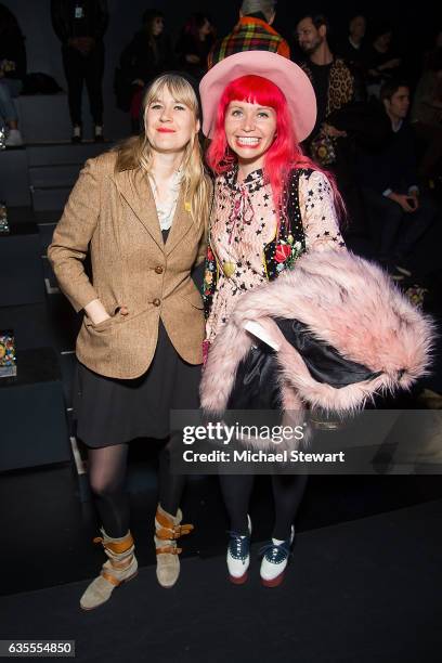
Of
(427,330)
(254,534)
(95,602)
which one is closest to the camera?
(427,330)

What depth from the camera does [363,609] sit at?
1902 millimetres

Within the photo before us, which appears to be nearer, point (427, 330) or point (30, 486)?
point (427, 330)

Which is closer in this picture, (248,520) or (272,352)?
(272,352)

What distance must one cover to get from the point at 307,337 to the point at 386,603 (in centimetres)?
94

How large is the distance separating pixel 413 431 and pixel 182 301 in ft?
4.61

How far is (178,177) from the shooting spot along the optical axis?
5.76ft

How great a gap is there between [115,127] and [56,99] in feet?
4.73

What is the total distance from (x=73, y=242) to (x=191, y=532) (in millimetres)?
1166

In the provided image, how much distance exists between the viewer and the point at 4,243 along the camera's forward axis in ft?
11.8

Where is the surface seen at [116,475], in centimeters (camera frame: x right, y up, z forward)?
(-32, -44, 188)

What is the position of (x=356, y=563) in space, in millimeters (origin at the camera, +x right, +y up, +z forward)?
(457, -782, 2080)

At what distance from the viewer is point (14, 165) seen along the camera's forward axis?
397 cm

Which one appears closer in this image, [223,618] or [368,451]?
[223,618]

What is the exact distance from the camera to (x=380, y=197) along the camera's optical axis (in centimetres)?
461

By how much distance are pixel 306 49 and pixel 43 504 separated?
277 centimetres

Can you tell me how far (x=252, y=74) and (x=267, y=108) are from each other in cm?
11

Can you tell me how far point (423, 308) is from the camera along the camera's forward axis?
3.64 meters

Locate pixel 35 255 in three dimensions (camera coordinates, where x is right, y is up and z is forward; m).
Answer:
(-1.11, 0.46, 3.69)

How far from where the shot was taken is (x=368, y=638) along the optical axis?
180cm

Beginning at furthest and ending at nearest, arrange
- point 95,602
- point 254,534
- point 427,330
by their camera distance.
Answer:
point 254,534 → point 95,602 → point 427,330

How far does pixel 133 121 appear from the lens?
5605 millimetres

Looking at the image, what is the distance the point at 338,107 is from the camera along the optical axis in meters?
3.38
